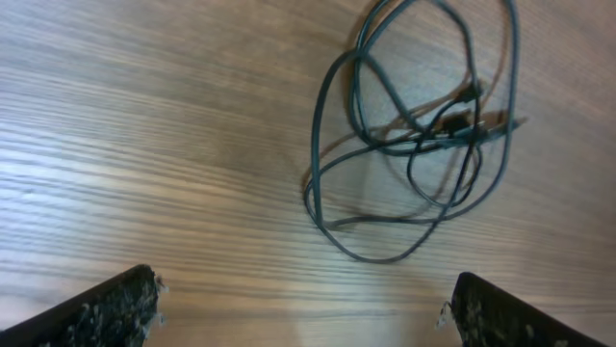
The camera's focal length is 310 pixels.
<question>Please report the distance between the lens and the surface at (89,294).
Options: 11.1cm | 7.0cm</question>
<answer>7.0cm</answer>
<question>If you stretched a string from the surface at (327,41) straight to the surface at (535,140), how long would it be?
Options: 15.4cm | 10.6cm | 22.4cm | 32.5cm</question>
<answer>22.4cm</answer>
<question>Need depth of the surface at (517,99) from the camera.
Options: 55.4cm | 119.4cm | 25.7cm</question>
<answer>25.7cm</answer>
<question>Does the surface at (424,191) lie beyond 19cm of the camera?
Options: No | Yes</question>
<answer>Yes</answer>
